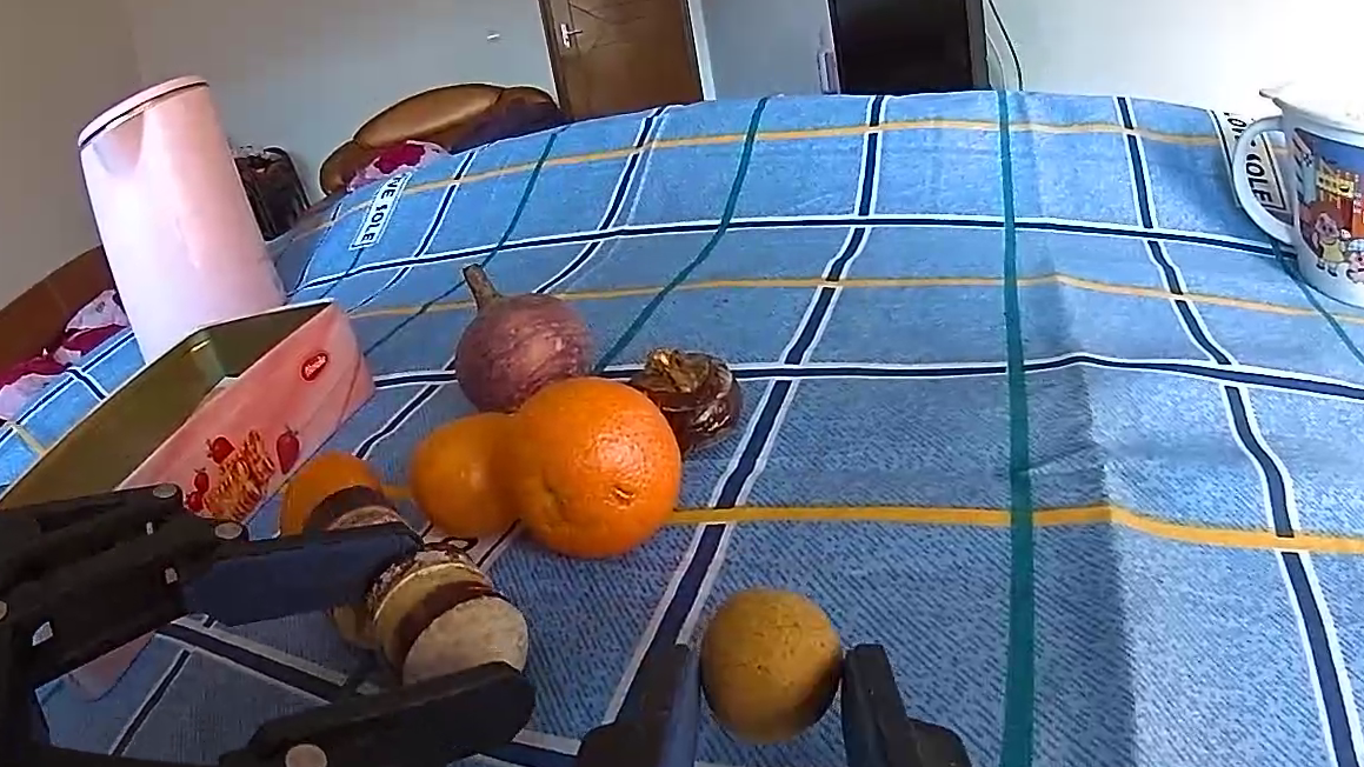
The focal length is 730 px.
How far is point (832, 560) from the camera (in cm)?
17.3
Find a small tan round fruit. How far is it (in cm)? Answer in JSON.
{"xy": [771, 665], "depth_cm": 11.4}
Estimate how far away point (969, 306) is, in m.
0.276
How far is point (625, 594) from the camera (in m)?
0.177
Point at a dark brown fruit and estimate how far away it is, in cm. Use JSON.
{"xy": [692, 391], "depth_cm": 21.7}
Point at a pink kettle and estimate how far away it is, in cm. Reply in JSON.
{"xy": [174, 218], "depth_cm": 36.6}
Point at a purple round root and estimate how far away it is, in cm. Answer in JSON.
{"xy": [524, 353], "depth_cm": 22.6}
